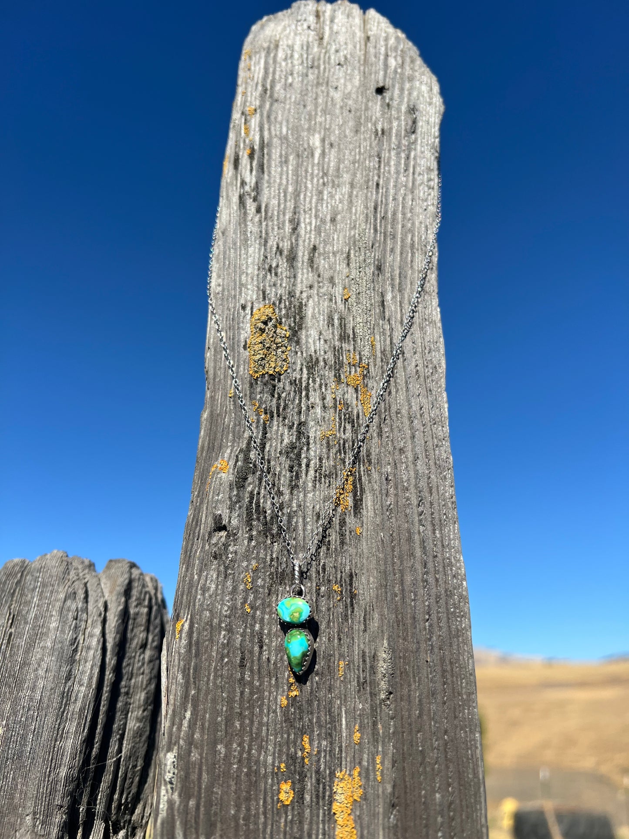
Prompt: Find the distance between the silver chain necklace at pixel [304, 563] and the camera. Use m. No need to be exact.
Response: Its depth is about 0.28m.

